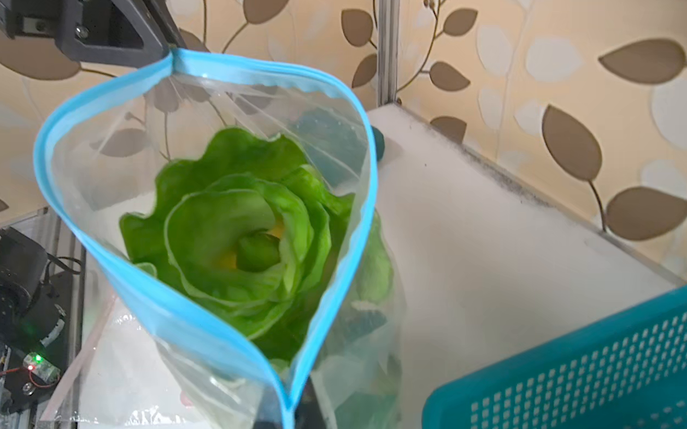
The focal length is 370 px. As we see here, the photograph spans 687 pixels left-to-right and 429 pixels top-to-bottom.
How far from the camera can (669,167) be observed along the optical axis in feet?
1.698

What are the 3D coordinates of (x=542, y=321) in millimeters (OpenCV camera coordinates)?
(229, 117, 491)

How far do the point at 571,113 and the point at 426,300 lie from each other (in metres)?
0.338

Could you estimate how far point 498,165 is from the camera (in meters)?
0.737

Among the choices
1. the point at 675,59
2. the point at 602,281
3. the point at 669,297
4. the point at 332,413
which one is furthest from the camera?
the point at 602,281

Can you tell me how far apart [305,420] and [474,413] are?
0.992 feet

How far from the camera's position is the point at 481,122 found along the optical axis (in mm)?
735

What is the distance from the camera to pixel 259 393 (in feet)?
0.258

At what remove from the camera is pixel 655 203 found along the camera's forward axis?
54.7 cm

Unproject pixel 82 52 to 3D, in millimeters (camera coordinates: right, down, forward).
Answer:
(-172, -100, 212)

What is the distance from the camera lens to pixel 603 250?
56.7 cm

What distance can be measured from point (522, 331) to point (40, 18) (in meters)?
0.545

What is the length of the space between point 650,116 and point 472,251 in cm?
25.5

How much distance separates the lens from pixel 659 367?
420 mm

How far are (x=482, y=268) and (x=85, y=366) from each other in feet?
1.792

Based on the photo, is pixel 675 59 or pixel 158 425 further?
pixel 675 59

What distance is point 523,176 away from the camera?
0.701 metres

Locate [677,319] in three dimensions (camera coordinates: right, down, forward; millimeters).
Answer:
(291, 85, 389)

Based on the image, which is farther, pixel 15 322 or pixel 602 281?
pixel 602 281

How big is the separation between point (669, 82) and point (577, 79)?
10.0cm

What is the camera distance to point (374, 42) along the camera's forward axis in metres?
0.868

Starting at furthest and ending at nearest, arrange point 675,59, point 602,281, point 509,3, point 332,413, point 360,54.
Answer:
point 360,54 → point 509,3 → point 602,281 → point 675,59 → point 332,413

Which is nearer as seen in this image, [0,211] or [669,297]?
[669,297]
